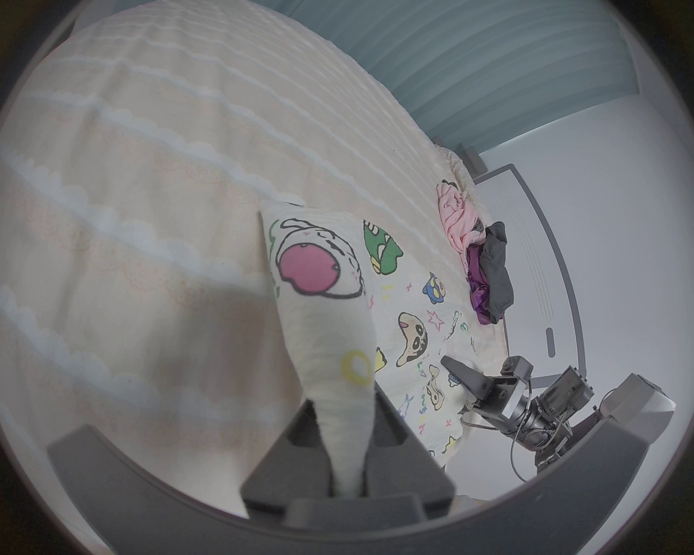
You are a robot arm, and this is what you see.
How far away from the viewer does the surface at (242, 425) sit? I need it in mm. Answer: ~81 mm.
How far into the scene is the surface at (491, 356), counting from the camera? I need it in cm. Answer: ~51 cm.
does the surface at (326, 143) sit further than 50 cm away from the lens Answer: No.
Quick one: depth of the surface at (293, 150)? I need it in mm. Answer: ~162 mm.
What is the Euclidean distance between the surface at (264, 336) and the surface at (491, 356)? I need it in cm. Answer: ~71 cm.
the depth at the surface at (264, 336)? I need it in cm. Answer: ~11 cm.
